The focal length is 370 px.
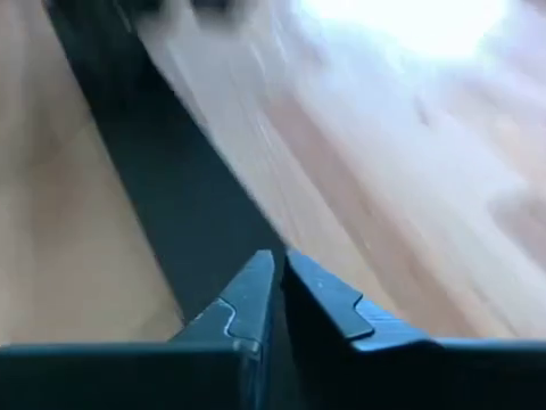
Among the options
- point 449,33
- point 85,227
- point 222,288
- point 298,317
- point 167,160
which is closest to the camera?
point 298,317

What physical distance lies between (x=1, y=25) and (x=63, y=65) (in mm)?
107

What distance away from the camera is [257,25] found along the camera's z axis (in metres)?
0.344

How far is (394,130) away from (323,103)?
0.178 ft

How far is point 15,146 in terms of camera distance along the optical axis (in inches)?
9.25

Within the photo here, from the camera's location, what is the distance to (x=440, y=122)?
0.270 m

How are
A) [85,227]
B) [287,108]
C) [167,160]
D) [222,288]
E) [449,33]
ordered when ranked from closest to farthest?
[222,288] < [85,227] < [167,160] < [287,108] < [449,33]

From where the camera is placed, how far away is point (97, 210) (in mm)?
207

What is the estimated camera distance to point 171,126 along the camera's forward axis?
243mm

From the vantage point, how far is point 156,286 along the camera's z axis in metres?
0.181

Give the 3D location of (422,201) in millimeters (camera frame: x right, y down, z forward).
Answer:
(88, -2, 225)

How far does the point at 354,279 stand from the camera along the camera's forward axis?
7.51 inches

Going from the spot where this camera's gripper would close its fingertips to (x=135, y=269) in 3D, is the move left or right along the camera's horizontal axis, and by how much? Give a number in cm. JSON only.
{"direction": "left", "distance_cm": 7.4}

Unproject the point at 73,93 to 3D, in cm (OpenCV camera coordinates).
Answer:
(-15.3, -8.5, 27.2)

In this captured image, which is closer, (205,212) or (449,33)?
(205,212)

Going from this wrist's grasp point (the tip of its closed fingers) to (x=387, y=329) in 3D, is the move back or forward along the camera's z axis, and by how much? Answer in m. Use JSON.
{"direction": "back", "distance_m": 0.046}

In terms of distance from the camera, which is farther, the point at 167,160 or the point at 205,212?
the point at 167,160

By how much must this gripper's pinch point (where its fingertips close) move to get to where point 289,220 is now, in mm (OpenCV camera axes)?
(6, -10, 101)

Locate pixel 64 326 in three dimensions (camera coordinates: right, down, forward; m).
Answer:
(-0.098, 0.057, 0.166)

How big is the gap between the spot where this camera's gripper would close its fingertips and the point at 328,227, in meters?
0.104

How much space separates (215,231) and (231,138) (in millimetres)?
80

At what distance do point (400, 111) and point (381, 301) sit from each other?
153 millimetres

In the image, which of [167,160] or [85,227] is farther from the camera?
[167,160]

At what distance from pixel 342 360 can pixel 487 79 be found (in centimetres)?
31.7

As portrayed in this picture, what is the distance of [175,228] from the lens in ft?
0.643

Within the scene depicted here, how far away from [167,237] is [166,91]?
129 millimetres

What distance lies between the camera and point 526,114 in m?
0.280
